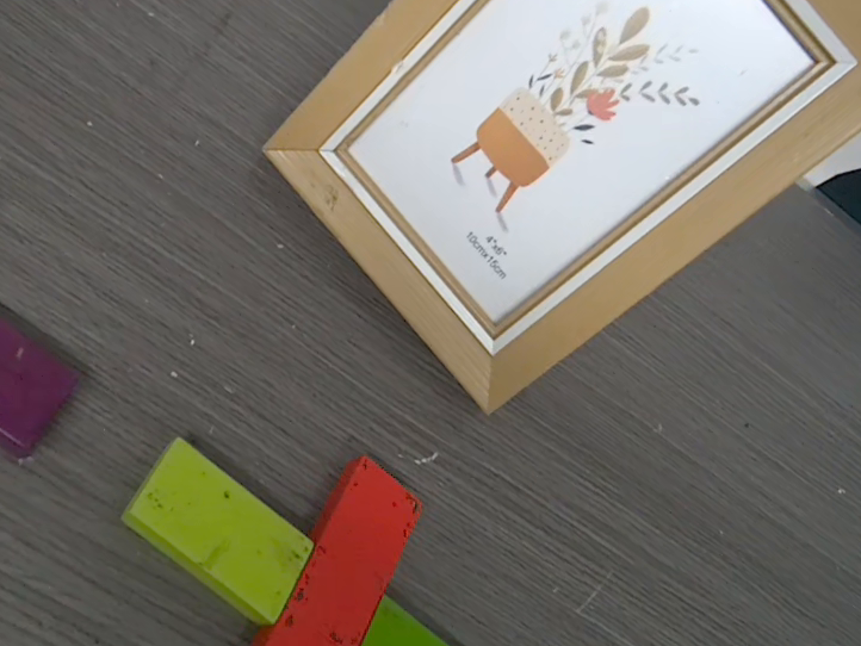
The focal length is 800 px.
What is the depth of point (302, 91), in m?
0.369
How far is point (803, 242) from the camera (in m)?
0.499
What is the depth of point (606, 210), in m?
0.304
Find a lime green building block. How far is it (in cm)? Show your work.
Pixel: (192, 510)
Edge pixels: (148, 476), (291, 589)
Apparent size = sqrt((291 - 148)**2 + (589 - 476)**2) = 182 px
Physical size ~ 5.9 cm
Depth = focal length * physical size / apparent size = 800 * 5.9 / 182 = 25.9 cm
